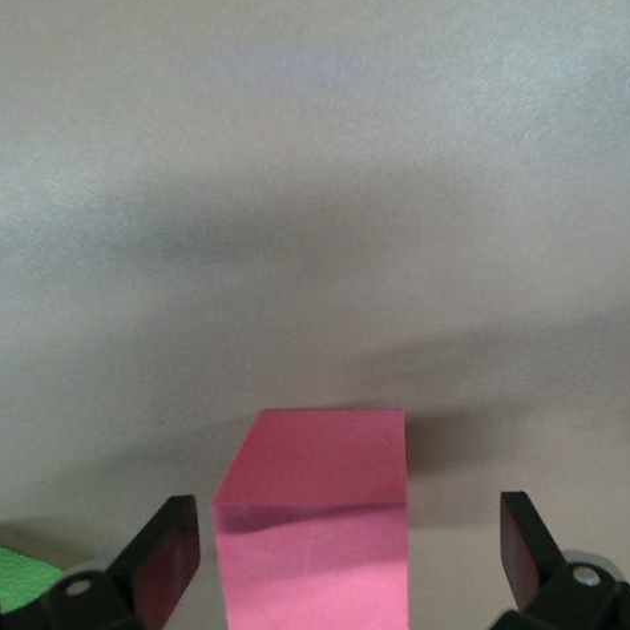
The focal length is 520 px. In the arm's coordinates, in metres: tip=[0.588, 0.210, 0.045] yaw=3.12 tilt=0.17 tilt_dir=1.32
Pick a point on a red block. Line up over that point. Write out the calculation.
Red block: at (315, 517)
Going straight down, the gripper lands at: (350, 500)
Gap right in the image ≈ -0.008 m
Gap up in the image ≈ 0.008 m (as if seen from straight overhead; perspective puts the point's pixel below the landing spot)
Image right, in the arm's axes = (cos(yaw), sin(yaw)) = (cos(3.12), sin(3.12)) = (-1.000, 0.022)
Image up, in the arm's axes = (-sin(yaw), cos(yaw)) = (-0.022, -1.000)
Move = gap right × image right + gap up × image up = -0.008 × (-1.000, 0.022) + 0.008 × (-0.022, -1.000) = (0.008, -0.008) m
New position = tip + move = (0.588, 0.210) + (0.008, -0.008) = (0.596, 0.202) m
Length of the move = √(0.008² + (-0.008)²) = 0.011 m
Already lined up (within 0.02 m)? 0.011 < 0.02, so yes
